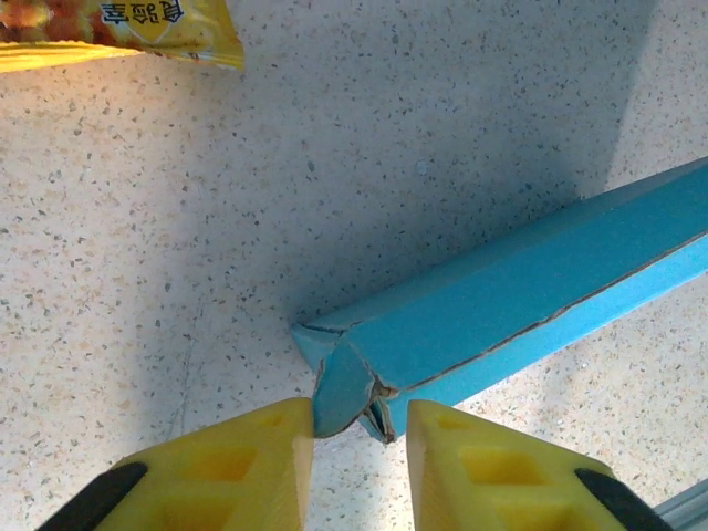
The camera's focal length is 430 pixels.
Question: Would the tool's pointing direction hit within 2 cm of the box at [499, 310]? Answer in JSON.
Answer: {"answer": false}

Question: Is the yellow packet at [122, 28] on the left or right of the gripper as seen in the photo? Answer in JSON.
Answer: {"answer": "left"}

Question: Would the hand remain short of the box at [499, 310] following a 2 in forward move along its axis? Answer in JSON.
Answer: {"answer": false}

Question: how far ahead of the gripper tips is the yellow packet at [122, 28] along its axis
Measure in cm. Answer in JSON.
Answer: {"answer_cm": 12.6}

